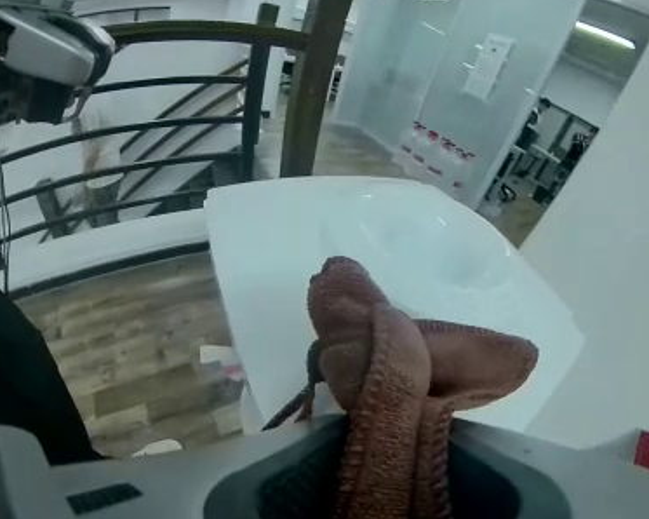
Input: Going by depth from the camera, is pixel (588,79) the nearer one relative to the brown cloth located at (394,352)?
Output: Nope.
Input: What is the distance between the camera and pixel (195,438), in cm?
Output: Approximately 76.6 cm.
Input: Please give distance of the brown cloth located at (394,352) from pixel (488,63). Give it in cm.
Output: Approximately 312.8 cm.
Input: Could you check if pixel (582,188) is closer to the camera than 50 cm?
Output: Yep.
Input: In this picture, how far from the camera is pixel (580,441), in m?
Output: Approximately 0.263 m.
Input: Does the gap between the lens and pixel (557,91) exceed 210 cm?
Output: Yep.
